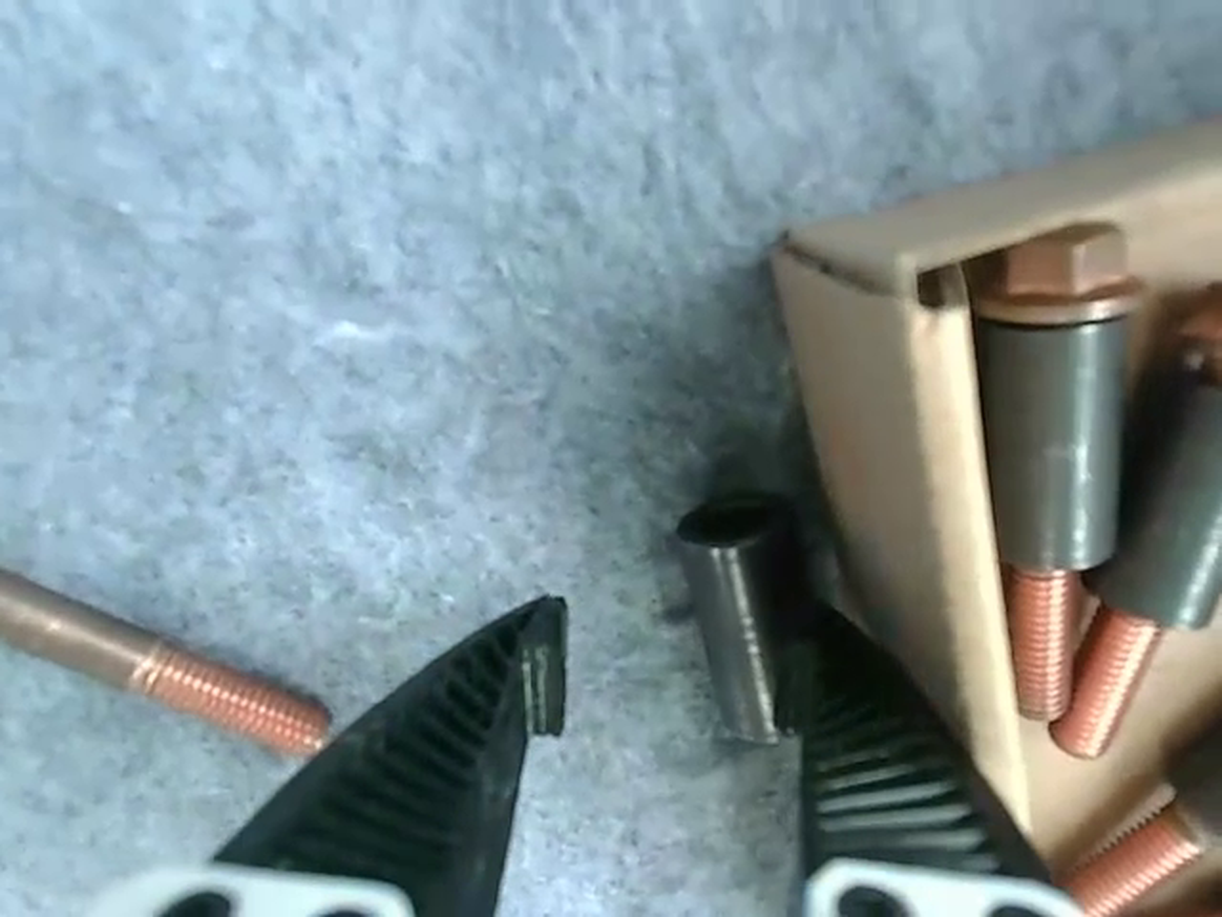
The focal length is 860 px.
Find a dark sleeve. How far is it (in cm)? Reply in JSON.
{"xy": [743, 612], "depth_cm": 11.1}
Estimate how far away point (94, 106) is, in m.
0.099
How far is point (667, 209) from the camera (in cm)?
10.4
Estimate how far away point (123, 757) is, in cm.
13.3
